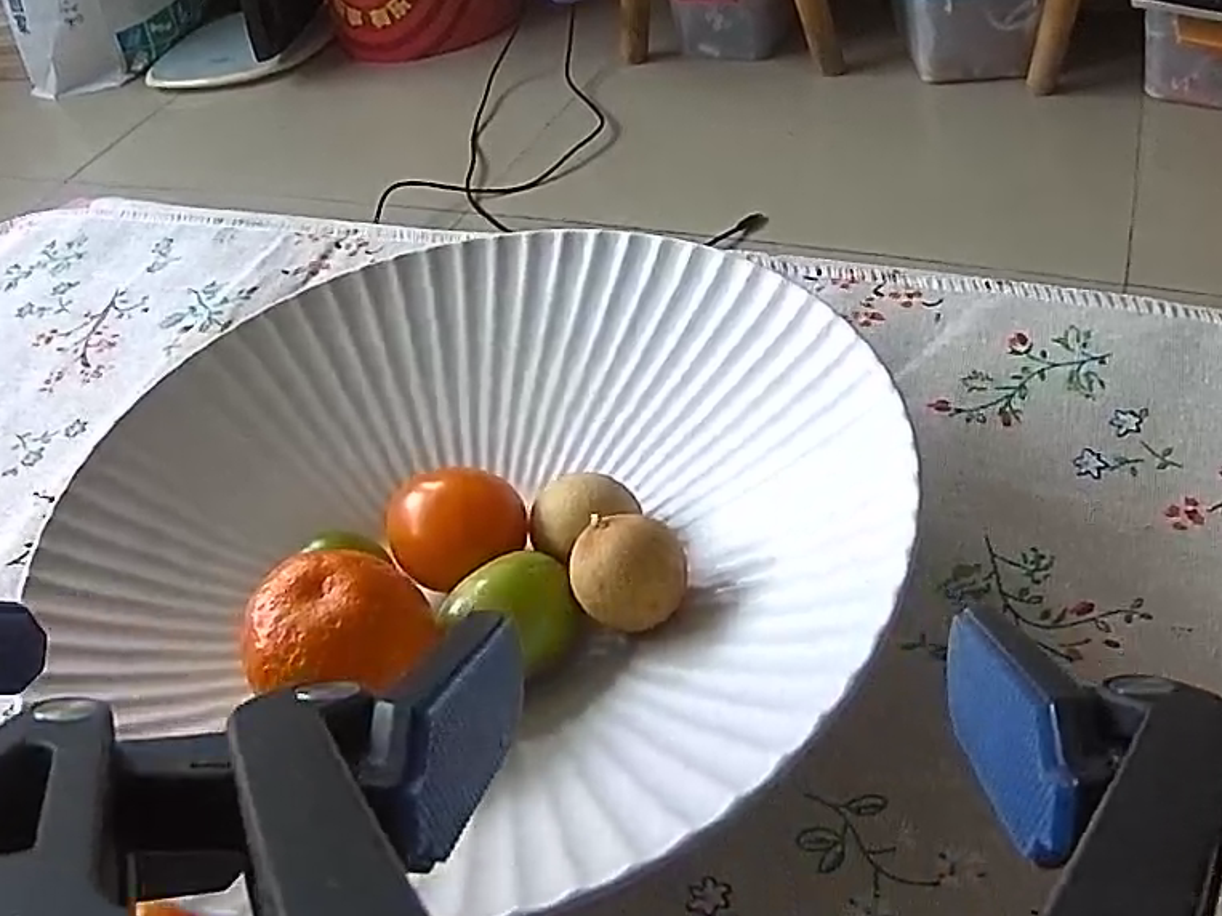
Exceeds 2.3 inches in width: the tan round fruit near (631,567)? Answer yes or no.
no
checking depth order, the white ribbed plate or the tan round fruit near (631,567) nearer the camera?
tan round fruit
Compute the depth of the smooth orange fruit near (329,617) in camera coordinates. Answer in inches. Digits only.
8.6
